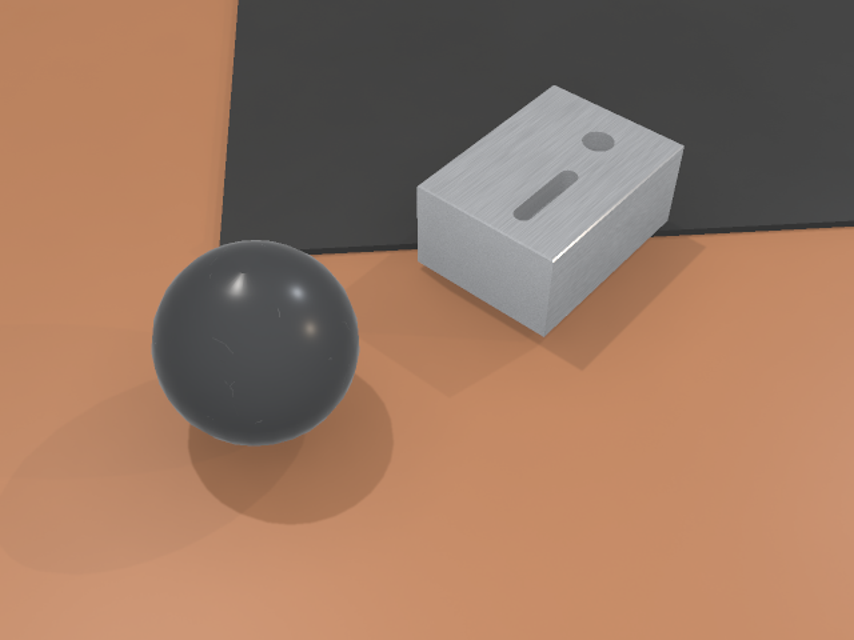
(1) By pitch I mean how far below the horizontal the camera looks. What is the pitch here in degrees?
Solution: 47°
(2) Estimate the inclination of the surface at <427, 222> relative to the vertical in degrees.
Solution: 0°
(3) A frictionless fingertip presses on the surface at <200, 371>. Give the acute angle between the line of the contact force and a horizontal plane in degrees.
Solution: 27°
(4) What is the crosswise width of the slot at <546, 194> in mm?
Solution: 6 mm
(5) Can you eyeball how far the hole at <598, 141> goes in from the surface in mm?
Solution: 7 mm
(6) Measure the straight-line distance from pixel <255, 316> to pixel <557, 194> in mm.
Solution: 119 mm
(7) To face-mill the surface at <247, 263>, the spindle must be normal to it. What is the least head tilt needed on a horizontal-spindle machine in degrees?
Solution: 83°
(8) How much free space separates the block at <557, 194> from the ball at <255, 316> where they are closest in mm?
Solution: 46 mm
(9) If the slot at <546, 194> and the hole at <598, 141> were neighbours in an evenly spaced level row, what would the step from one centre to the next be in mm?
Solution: 33 mm
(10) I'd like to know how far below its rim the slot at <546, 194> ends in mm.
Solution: 9 mm
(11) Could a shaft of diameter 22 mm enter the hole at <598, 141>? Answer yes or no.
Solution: No
